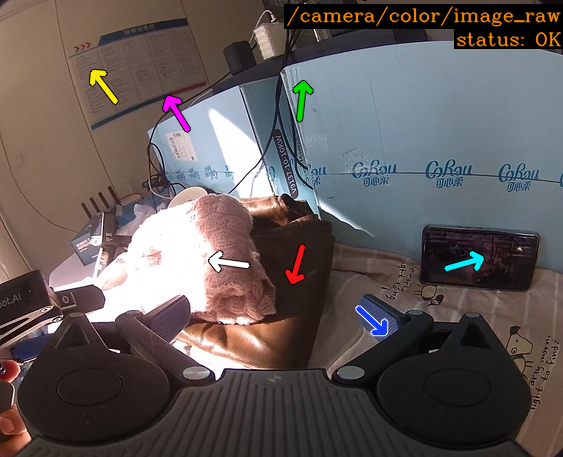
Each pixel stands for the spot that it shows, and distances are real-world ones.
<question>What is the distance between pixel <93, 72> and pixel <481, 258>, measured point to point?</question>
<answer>95.8 in</answer>
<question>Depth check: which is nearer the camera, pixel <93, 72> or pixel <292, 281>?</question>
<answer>pixel <292, 281></answer>
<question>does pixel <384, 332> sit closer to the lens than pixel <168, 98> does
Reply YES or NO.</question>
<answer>YES</answer>
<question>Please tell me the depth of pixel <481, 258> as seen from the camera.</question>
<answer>9.5 in</answer>
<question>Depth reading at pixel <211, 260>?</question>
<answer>10.5 in</answer>
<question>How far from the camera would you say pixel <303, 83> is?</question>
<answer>10.5 in</answer>
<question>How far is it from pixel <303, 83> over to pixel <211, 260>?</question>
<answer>8.8 in</answer>
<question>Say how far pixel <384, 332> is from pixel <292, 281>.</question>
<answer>7.6 in</answer>
